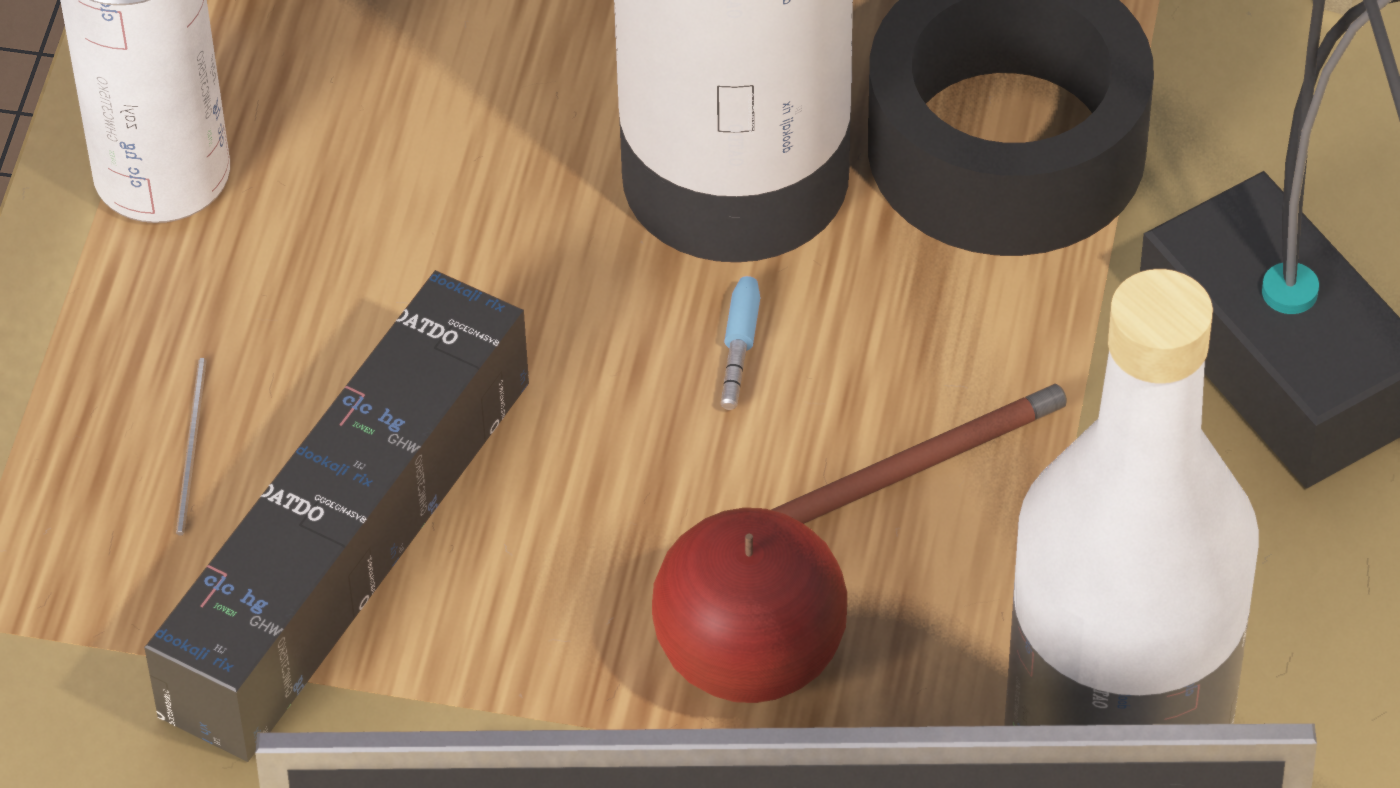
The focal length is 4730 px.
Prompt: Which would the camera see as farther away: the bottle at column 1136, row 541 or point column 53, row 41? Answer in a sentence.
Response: I'd go with point column 53, row 41.

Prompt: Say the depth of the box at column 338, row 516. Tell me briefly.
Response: 168 cm or so.

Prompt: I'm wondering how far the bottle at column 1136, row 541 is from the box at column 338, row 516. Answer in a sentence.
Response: I'd say 34 cm.

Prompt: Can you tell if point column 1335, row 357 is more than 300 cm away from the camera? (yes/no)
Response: No

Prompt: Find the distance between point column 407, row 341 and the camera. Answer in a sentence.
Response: Point column 407, row 341 sits about 172 cm away.

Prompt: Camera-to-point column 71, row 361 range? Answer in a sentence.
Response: It's roughly 178 cm from the lens.

